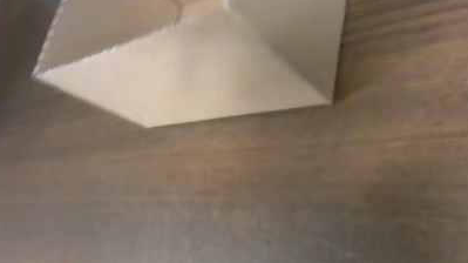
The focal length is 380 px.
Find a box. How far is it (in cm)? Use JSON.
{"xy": [192, 38], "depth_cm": 18.6}
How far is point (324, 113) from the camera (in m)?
0.244
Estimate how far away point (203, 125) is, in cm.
30.8
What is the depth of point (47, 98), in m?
0.508
